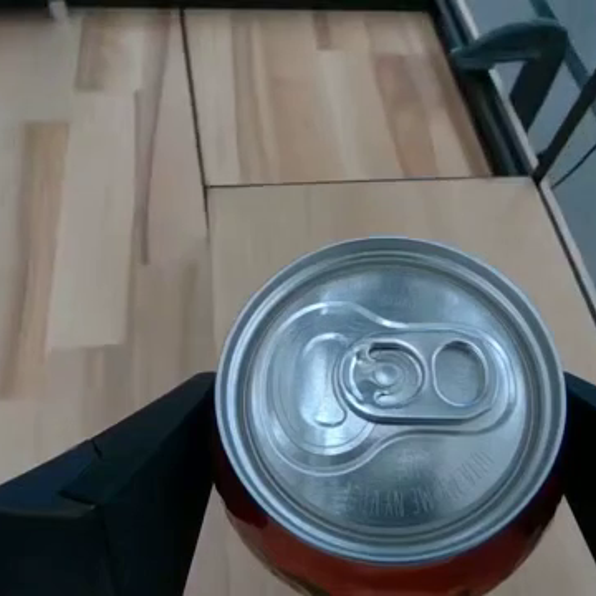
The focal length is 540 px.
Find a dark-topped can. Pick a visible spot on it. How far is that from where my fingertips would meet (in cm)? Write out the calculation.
Where the fingertips would meet: pixel (390, 392), depth ≈ 10.9 cm
Dark-topped can: pixel (393, 414), depth ≈ 8.1 cm
Forward = object depth − fingertip depth = 8.1 − 10.9 = -2.8 cm
Right of the fingertips ≈ -0.2 cm
Down from the fingertips ≈ -0.1 cm
Distance = √(forward² + right² + down²) = √((-2.8)² + (-0.2)² + (-0.1)²) = 2.8 cm
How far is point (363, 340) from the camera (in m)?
0.087
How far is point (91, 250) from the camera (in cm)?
32.0
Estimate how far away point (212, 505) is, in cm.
25.5
